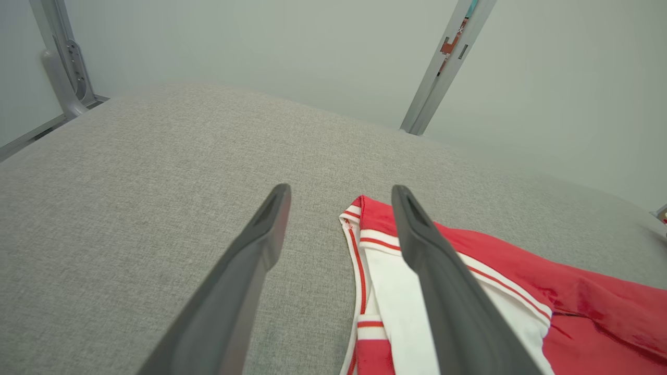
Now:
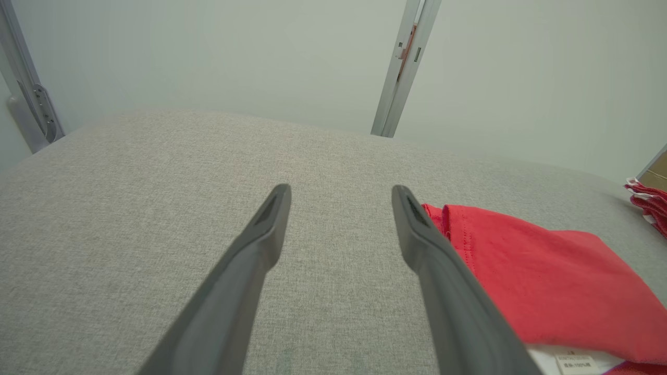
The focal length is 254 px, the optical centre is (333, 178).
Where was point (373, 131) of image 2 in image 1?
[403, 125]
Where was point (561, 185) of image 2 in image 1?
[599, 211]
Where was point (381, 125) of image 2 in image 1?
[412, 119]
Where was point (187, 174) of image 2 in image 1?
[232, 161]
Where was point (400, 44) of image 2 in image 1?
[447, 38]
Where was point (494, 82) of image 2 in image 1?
[539, 89]
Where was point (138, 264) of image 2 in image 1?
[189, 256]
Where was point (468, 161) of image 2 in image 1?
[508, 175]
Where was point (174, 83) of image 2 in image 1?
[207, 53]
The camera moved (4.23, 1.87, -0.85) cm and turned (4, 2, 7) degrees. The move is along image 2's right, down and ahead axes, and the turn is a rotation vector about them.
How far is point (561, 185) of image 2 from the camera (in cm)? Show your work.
Same point in image 1: (599, 211)
Lens distortion: too large to triangulate
Estimated depth ~ 43.2 cm
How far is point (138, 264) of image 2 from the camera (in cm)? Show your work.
Same point in image 1: (189, 256)
Lens distortion: too large to triangulate
Estimated depth ~ 18.7 cm
